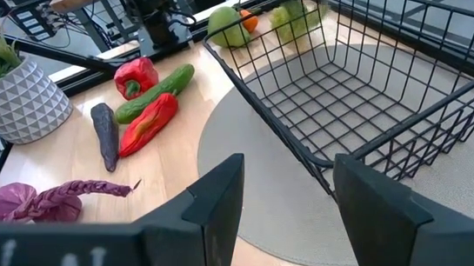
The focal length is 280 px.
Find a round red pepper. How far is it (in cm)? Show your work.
Position in the image: (136, 76)
Edges: (116, 87), (153, 68)
Span in pixels = √((153 - 116)² + (87 - 68)²) = 42 px
True span ≈ 7.5 cm
Distance from the camera = focal length × true span / span in pixels = 280 × 7.5 / 42 = 50.0 cm
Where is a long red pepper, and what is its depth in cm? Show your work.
Position in the image: (157, 114)
Edges: (119, 152), (174, 97)
Span in pixels = √((174 - 119)² + (152 - 97)²) = 78 px
True span ≈ 11.8 cm
Distance from the camera = focal length × true span / span in pixels = 280 × 11.8 / 78 = 42.4 cm
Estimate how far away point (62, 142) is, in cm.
50.3
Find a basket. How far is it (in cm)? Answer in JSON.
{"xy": [376, 89], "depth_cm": 38.7}
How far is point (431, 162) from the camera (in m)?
0.274
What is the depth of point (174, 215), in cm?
6.1
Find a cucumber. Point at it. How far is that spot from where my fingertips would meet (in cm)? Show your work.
Where the fingertips would meet: at (295, 169), depth ≈ 10.9 cm
Cucumber: at (175, 82), depth ≈ 49.9 cm
Forward = object depth - fingertip depth = 49.9 - 10.9 = 39.0 cm
Right of the fingertips ≈ -17.6 cm
Down from the fingertips ≈ -8.9 cm
Total distance = √(forward² + right² + down²) = √(39.0² + (-17.6)² + (-8.9)²) = 43.7 cm
